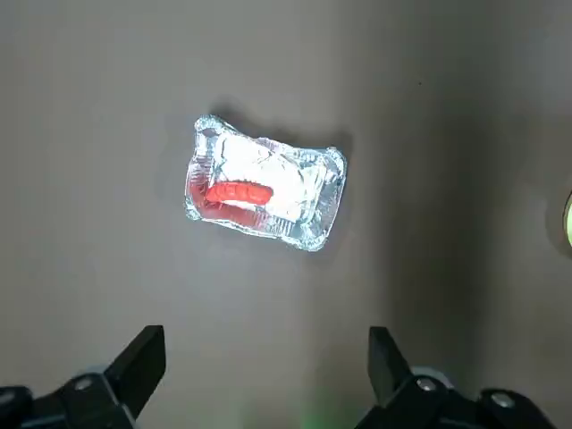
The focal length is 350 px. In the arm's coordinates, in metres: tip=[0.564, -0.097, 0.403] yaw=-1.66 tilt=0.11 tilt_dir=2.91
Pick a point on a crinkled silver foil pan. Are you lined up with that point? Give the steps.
Crinkled silver foil pan: pixel (304, 183)
Going straight down, the gripper lands at: (290, 194)
Gap right in the image ≈ 0.022 m
Gap up in the image ≈ 0.017 m
Image right, in the arm's axes = (cos(yaw), sin(yaw)) = (cos(-1.66), sin(-1.66)) = (-0.089, -0.996)
Image up, in the arm's axes = (-sin(yaw), cos(yaw)) = (0.996, -0.089)
Move = gap right × image right + gap up × image up = 0.022 × (-0.089, -0.996) + 0.017 × (0.996, -0.089) = (0.015, -0.023) m
Goal = tip + move = (0.564, -0.097) + (0.015, -0.023) = (0.579, -0.120) m
Distance to move = √(0.015² + (-0.023)²) = 0.027 m
Lined up (within 0.02 m)? 0.027 ≥ 0.02, so no
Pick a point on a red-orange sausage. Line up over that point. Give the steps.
Red-orange sausage: pixel (231, 193)
Going straight down, the gripper lands at: (290, 194)
Gap right in the image ≈ -0.091 m
Gap up in the image ≈ 0.002 m
Image right, in the arm's axes = (cos(yaw), sin(yaw)) = (cos(-1.66), sin(-1.66)) = (-0.089, -0.996)
Image up, in the arm's axes = (-sin(yaw), cos(yaw)) = (0.996, -0.089)
Move = gap right × image right + gap up × image up = -0.091 × (-0.089, -0.996) + 0.002 × (0.996, -0.089) = (0.010, 0.090) m
Goal = tip + move = (0.564, -0.097) + (0.010, 0.090) = (0.574, -0.007) m
Distance to move = √(0.010² + 0.090²) = 0.091 m
Lined up before moving (within 0.02 m)? 0.091 ≥ 0.02, so no
